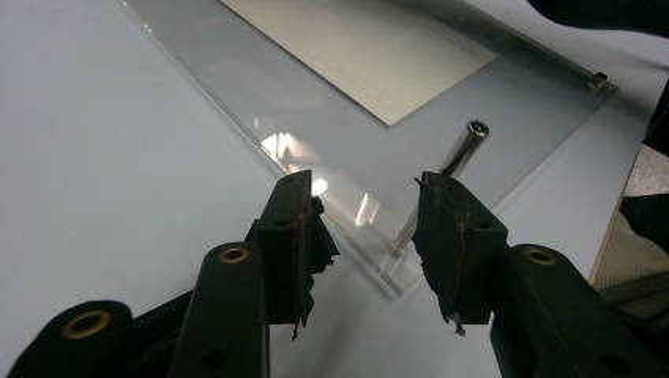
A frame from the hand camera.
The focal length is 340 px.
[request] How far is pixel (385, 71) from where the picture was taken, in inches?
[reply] About 9.0in
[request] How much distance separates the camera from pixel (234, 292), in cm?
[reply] About 6.0cm
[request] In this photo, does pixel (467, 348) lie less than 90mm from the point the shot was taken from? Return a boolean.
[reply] False
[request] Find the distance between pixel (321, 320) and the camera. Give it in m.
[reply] About 0.125m
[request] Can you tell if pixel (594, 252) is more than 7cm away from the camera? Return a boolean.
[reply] True
